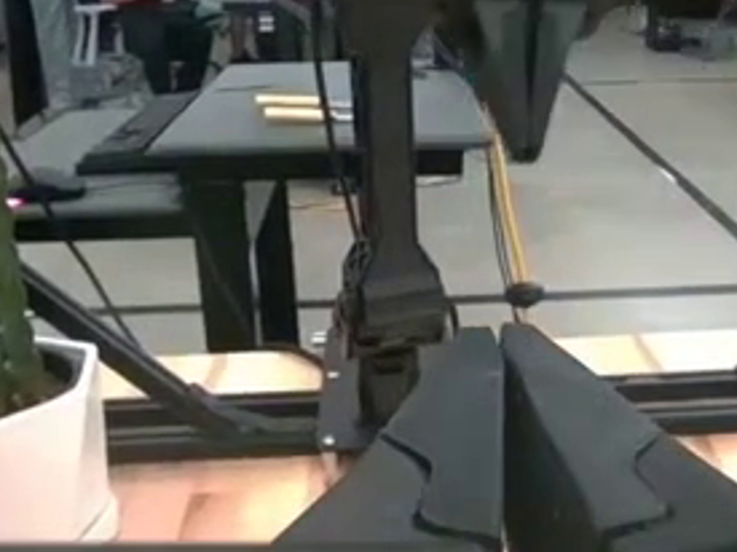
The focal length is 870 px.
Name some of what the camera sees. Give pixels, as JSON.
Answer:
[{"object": "table", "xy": [328, 124]}]

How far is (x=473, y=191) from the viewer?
409.4cm

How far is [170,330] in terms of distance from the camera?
9.616 feet

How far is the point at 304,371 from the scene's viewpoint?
0.860 metres

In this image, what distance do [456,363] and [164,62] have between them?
4828 millimetres

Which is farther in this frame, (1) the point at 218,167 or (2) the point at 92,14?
(2) the point at 92,14

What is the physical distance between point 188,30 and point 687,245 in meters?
2.793

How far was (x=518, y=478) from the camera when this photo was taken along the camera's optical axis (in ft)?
0.285

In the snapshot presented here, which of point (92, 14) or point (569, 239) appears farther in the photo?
point (92, 14)

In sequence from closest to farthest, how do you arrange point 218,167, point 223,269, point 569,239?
point 218,167, point 223,269, point 569,239

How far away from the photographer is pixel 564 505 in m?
0.075

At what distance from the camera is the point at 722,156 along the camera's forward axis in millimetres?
4344

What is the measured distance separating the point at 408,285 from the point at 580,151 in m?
4.124

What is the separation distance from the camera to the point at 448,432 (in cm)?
7.5

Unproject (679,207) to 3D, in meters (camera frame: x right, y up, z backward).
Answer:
(1.378, 0.304, -3.745)

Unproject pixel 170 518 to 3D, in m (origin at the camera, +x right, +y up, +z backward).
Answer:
(-0.150, -0.184, -0.683)

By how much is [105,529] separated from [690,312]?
2531mm

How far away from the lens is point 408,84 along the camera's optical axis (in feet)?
2.084
